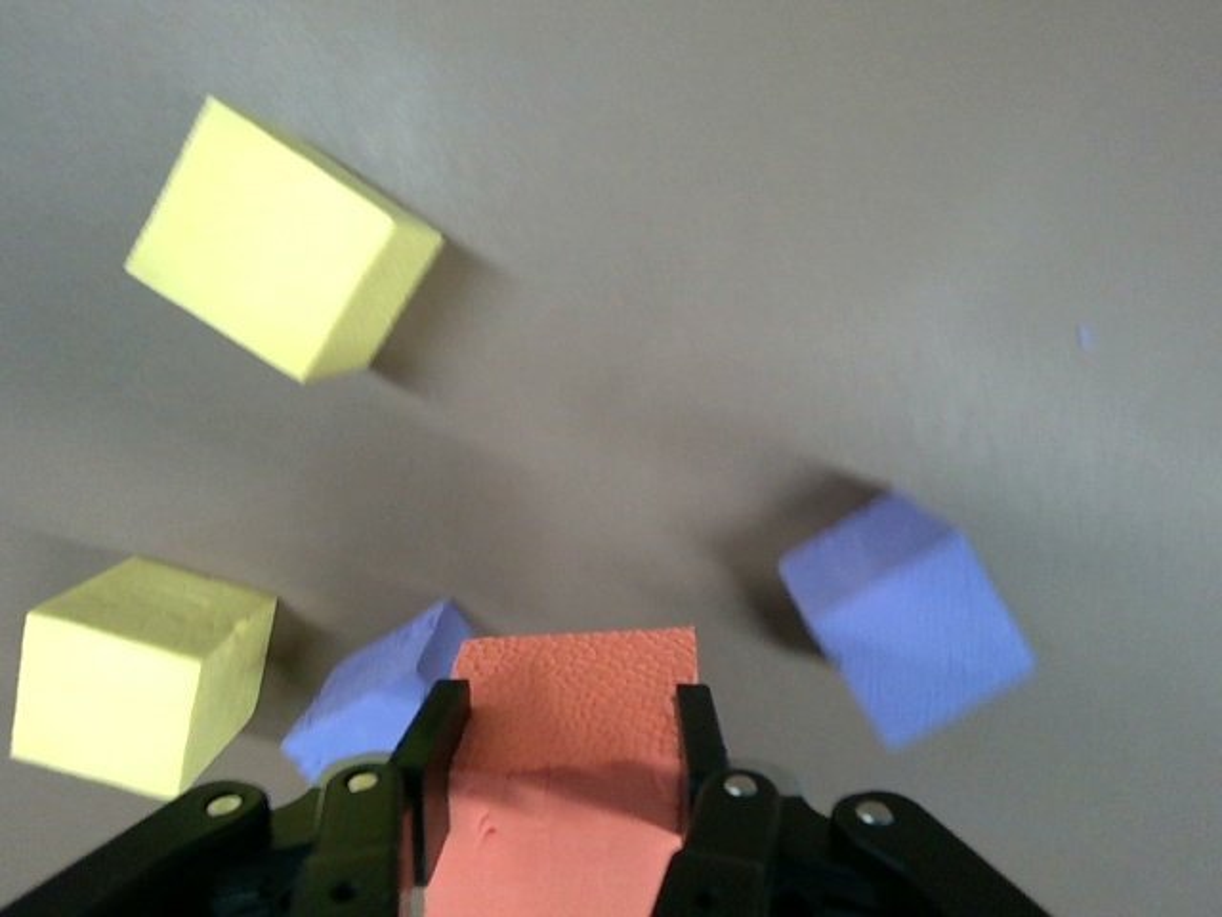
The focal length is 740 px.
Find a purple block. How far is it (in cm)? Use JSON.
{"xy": [898, 600], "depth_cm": 25.1}
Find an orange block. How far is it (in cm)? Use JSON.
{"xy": [566, 774], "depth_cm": 13.8}
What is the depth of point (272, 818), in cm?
11.2
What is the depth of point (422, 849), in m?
0.12
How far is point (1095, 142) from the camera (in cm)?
27.0
